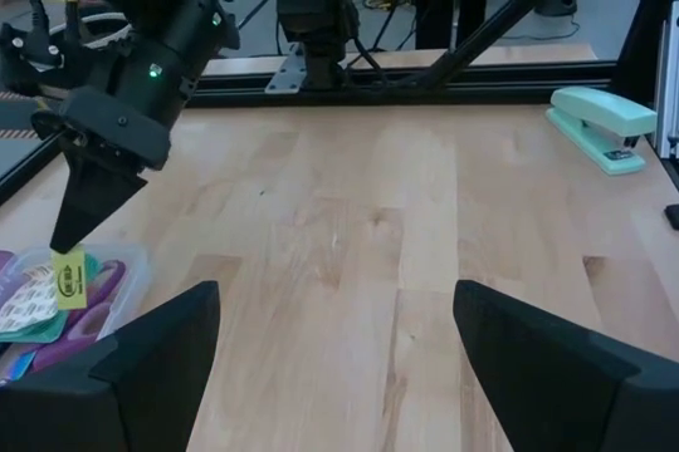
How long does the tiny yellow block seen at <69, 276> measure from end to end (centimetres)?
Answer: around 4.2 cm
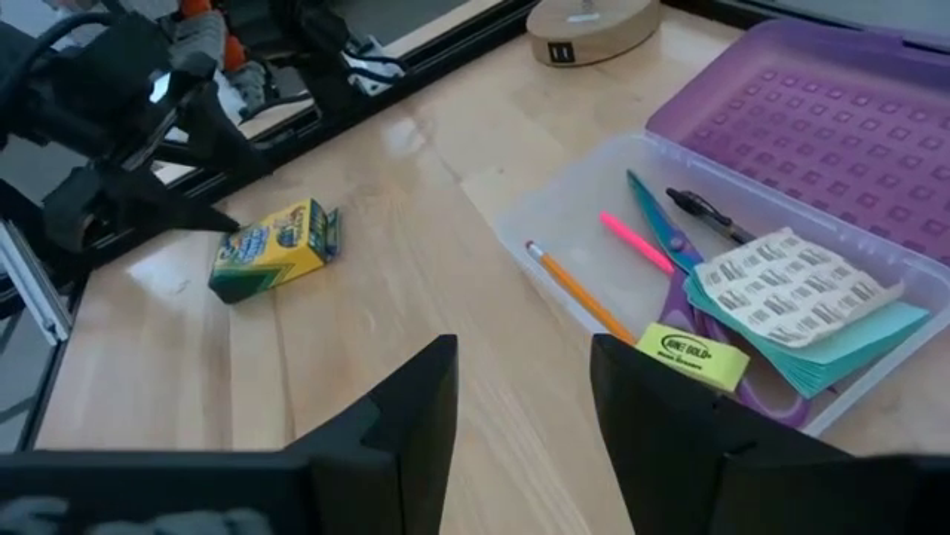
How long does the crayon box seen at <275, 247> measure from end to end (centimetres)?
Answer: around 12.0 cm
